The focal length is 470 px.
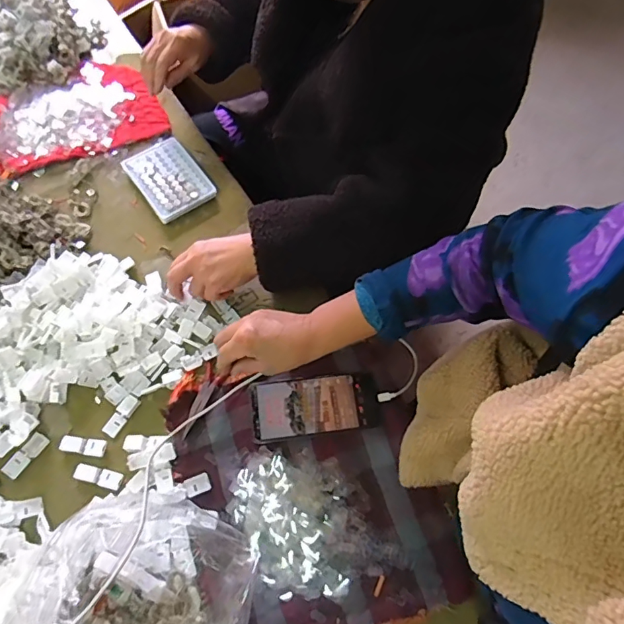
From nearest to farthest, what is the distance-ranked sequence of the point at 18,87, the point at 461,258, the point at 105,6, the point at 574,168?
the point at 461,258 → the point at 18,87 → the point at 105,6 → the point at 574,168

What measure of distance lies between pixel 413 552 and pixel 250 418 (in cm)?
24.4

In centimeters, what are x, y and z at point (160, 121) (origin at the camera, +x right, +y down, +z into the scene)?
(-25.2, -31.6, 78.6)

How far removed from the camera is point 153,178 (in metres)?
0.73

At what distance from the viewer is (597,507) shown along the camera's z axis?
23.4 centimetres

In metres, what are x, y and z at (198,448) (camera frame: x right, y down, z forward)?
(-0.137, 0.165, 0.572)

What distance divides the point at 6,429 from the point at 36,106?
0.52m

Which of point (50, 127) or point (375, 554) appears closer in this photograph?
point (375, 554)

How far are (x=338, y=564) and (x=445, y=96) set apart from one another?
60.3cm

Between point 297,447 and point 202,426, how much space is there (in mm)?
119

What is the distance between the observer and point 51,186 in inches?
28.61

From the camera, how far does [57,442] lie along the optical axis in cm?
58.4

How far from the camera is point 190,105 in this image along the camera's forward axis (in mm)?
1168

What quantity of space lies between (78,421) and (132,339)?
0.12 meters

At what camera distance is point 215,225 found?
731 millimetres

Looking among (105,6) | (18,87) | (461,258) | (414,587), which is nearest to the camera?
(461,258)

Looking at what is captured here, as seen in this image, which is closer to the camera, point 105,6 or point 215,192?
point 215,192

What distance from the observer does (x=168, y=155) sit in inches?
29.33

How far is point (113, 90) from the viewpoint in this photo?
0.80 m

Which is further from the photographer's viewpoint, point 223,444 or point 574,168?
point 574,168

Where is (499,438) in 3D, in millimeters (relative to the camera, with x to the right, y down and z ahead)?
(104, 70, 263)

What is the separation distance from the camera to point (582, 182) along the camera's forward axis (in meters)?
1.42

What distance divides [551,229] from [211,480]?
1.455ft
